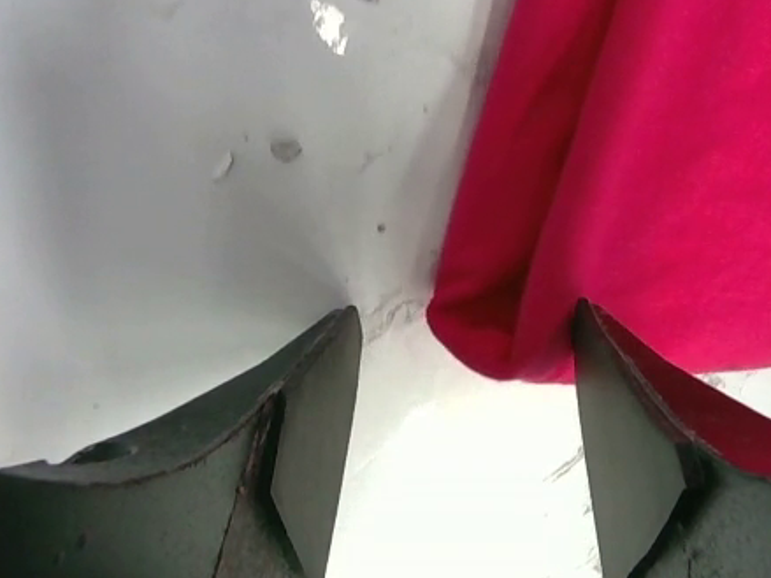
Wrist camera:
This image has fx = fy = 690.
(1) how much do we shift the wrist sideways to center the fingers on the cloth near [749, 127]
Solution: Roughly 3 inches right.
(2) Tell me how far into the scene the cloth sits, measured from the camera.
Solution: The camera is 6 inches from the cloth.
